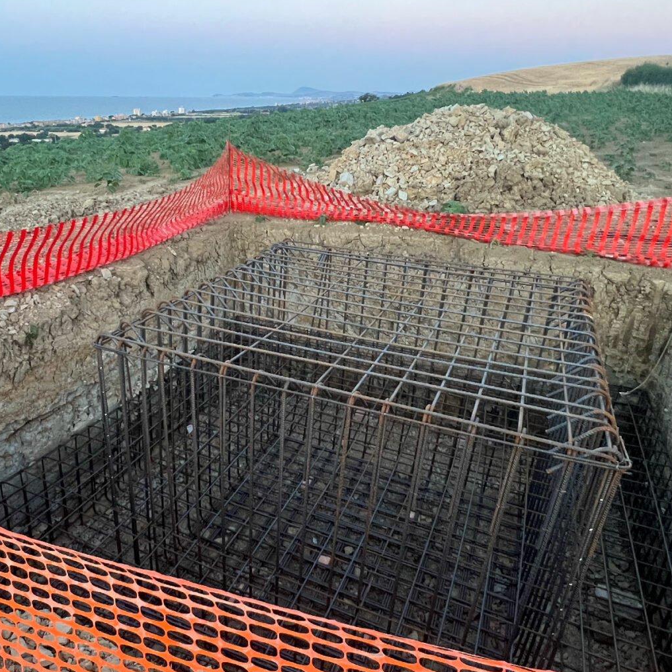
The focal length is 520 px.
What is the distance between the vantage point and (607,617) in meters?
4.89

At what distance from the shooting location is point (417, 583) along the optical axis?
4.52m

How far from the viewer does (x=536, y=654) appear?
3.76 meters

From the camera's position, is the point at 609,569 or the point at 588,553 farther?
the point at 609,569

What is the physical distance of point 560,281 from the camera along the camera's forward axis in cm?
601

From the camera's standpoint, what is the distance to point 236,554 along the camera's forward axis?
192 inches

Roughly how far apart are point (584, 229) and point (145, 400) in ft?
25.5

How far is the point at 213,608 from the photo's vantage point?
246 cm

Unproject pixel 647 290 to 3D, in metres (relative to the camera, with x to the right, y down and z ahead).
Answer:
(4.48, -0.65, 7.45)

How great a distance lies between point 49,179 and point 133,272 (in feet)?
30.2

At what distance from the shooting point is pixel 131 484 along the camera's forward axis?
4.61m

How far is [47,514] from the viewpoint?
17.9 ft

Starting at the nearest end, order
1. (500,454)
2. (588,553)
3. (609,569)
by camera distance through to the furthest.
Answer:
(588,553)
(609,569)
(500,454)

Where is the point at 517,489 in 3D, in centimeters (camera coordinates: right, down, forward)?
(225, 190, 642)

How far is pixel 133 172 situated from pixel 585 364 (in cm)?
1444

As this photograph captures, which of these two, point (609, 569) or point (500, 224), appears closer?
point (609, 569)

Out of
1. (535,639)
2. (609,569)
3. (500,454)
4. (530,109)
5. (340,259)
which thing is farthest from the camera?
(530,109)

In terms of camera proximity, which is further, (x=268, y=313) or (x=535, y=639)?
(x=268, y=313)

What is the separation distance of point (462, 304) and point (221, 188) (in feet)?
19.6

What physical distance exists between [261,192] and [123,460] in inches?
234

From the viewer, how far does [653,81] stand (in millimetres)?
51548

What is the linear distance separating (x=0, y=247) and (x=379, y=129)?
9.87 meters

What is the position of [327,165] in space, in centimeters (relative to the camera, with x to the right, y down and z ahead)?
(-24, -488, 1478)
